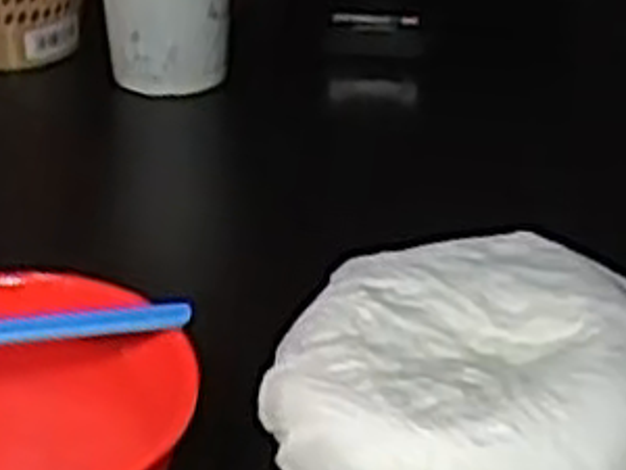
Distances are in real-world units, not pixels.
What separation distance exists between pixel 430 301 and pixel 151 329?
9.5 centimetres

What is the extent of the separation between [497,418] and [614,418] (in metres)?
0.032

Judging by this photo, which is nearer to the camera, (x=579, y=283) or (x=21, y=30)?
(x=579, y=283)

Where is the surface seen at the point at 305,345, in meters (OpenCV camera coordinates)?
(-0.002, 0.034, 0.443)

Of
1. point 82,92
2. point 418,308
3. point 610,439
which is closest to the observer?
point 610,439

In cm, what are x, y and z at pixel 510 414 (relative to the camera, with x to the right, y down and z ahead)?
(5.4, 4.9, 40.6)

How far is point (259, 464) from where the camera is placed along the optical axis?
44.3cm

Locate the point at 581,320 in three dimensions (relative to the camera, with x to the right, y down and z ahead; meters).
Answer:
(0.080, 0.025, 0.442)

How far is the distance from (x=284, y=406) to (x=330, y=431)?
21 mm

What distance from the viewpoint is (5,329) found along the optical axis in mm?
410

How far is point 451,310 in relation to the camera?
456 millimetres

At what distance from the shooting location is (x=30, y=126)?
2.291 ft

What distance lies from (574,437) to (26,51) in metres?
0.386

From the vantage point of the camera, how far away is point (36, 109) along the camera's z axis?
693 millimetres

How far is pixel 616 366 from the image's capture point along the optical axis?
1.383ft

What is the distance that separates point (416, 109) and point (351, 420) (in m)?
0.305

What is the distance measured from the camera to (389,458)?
1.329 ft

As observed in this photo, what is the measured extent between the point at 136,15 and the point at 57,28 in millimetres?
63

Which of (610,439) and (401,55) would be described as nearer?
(610,439)

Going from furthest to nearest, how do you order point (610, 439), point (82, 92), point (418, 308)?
1. point (82, 92)
2. point (418, 308)
3. point (610, 439)

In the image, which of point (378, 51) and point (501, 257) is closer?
point (501, 257)

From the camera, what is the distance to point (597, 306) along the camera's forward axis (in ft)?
1.462

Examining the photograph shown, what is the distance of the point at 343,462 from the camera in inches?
16.17
